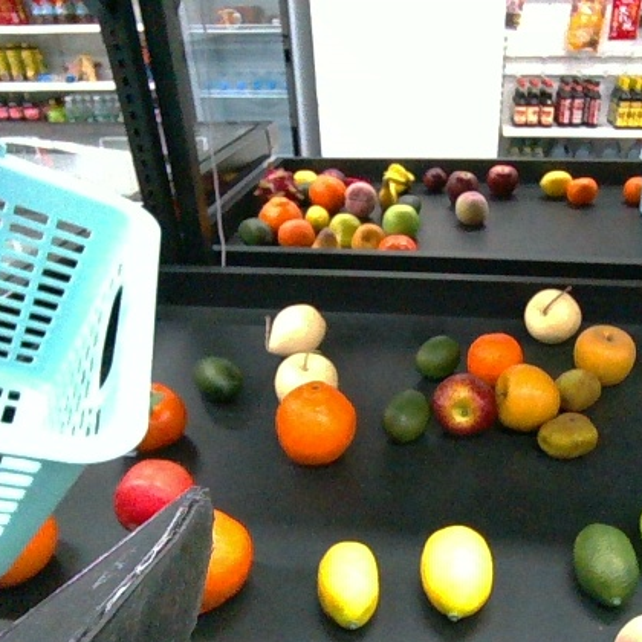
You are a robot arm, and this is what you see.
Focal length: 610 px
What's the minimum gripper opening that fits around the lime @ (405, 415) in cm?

5.7 cm

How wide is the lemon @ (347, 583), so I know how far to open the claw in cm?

5.8 cm

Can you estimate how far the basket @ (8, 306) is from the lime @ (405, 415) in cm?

44.0 cm

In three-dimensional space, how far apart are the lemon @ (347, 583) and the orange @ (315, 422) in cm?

21.4 cm

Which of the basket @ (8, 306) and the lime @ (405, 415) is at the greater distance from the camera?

the lime

